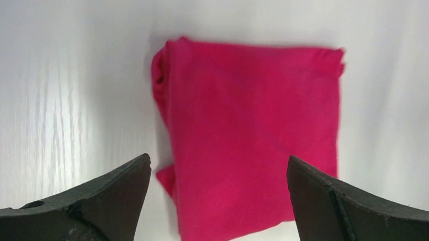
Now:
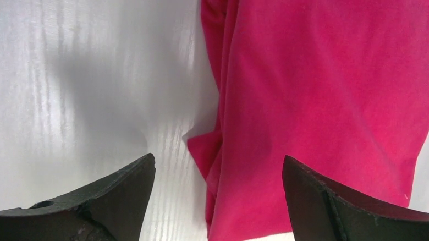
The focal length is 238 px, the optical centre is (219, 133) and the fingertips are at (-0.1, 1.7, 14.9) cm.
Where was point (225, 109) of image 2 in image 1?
[173, 141]
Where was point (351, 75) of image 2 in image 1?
[259, 116]
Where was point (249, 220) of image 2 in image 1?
[208, 228]
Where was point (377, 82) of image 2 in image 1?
[281, 116]
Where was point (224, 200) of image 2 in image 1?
[184, 212]
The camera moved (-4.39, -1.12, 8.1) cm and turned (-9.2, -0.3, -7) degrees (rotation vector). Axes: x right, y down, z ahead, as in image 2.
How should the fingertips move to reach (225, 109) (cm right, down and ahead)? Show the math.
In image 1: (173, 141)
Lens distortion: small
Without the rotation = (173, 141) rotated by (9.2, 0.3, 7) degrees = (176, 97)
Disparity in x = 176 - 225 = -49 px
Pixels from centre = 176 - 219 = -43 px
Depth = (focal length * move right - pixels from centre * move ahead) / disparity = (238 * (-4.39) - (-43) * 8.1) / (-49) = (-1044.82 - (-348.3)) / (-49) = -696.52 / (-49) = 14.2 cm
Right of the camera = (x - centre x) * depth / focal length = (225 - 219) * 14.2 / 238 = 0.4 cm
Down from the camera = (y - centre y) * depth / focal length = (109 - 133) * 14.2 / 238 = -1.4 cm
From the fingertips = (right, down, depth) - fingertips = (0.4, -1.4, 14.2) - (-0.1, 1.7, 14.9) = (0.5, -3.1, -0.7) cm
If I closed now, would that point be between the fingertips? no
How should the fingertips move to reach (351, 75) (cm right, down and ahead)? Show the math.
In image 1: (259, 116)
Lens distortion: small
Without the rotation = (259, 116) rotated by (9.2, 0.3, 7) degrees = (265, 82)
Disparity in x = 265 - 351 = -86 px
Pixels from centre = 265 - 219 = 46 px
Depth = (focal length * move right - pixels from centre * move ahead) / disparity = (238 * (-4.39) - 46 * 8.1) / (-86) = (-1044.82 - 372.6) / (-86) = -1417.42 / (-86) = 16.5 cm
Right of the camera = (x - centre x) * depth / focal length = (351 - 219) * 16.5 / 238 = 9.2 cm
Down from the camera = (y - centre y) * depth / focal length = (75 - 133) * 16.5 / 238 = -4.0 cm
From the fingertips = (right, down, depth) - fingertips = (9.2, -4.0, 16.5) - (-0.1, 1.7, 14.9) = (9.3, -5.7, 1.6) cm
If I closed now, would that point be between the fingertips? no
